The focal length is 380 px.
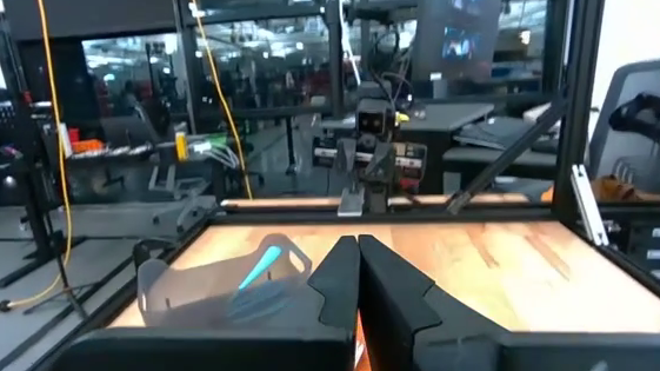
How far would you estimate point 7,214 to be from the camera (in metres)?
3.36

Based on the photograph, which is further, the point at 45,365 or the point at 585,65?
the point at 585,65

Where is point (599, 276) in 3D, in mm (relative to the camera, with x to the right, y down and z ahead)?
(386, 130, 553)

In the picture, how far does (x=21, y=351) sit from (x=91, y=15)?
2.90 metres

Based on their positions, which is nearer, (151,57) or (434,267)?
(434,267)

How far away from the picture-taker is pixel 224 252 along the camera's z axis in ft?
2.23

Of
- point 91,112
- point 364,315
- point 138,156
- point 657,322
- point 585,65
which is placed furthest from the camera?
point 91,112

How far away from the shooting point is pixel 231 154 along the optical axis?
249.1cm

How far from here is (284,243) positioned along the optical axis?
537mm

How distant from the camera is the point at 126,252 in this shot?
8.416 ft

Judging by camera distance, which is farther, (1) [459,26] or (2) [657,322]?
(1) [459,26]

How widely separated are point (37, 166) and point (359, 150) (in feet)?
7.39

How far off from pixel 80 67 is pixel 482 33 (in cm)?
345.0

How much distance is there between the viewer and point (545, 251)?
25.00 inches

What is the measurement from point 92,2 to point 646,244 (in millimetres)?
4118

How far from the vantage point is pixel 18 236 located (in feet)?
9.44

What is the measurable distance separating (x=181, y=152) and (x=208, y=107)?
60.13 inches

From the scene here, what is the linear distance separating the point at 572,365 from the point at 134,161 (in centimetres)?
237.5

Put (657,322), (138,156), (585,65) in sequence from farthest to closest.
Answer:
(138,156), (585,65), (657,322)

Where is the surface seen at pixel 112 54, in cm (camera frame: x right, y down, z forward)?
(-198.3, -118.9, 337.8)

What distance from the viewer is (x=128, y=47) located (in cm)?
337.4

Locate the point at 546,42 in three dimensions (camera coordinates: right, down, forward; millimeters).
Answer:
(1808, -1190, 3204)

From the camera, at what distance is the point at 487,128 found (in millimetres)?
1271
